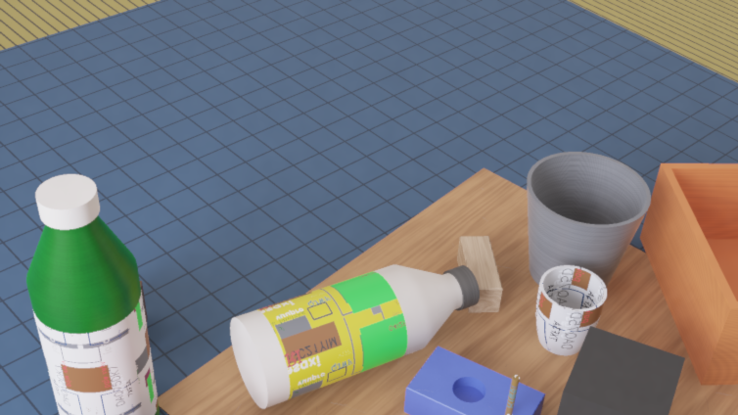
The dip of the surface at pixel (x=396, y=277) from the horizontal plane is 3 degrees.
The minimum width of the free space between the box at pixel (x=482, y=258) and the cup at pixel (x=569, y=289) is 28 mm.
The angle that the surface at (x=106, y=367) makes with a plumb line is 0 degrees.
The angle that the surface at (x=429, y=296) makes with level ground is 45 degrees.
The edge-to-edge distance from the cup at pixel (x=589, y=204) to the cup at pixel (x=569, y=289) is 12 mm.
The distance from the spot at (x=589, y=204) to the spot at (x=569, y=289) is 91 mm.
